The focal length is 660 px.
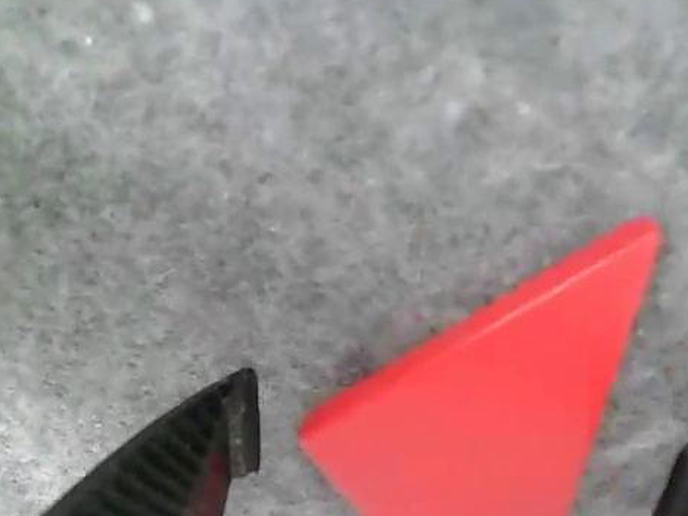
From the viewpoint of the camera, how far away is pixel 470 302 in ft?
0.372

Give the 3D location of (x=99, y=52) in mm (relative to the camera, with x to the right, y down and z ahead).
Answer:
(-39, -32, 105)

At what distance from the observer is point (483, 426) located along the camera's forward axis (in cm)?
11.1

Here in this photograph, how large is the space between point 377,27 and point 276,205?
3.2 centimetres

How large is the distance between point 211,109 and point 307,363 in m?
0.048

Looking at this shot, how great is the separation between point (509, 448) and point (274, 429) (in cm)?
4.4

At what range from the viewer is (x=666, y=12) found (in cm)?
9.5

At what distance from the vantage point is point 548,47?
0.098m

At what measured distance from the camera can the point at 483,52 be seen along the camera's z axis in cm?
9.9

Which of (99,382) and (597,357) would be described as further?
(99,382)

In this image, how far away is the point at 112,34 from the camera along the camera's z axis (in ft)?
0.341

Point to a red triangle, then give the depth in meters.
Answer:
(497,437), 0.111 meters

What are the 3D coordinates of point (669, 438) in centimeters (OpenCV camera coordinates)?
(5.7, 3.2, 11.8)

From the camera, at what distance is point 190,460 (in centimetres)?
9.7

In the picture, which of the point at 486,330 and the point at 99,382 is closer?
the point at 486,330

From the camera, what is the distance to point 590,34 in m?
0.097

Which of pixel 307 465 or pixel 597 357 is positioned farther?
pixel 307 465

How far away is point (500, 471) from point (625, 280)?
3.8cm
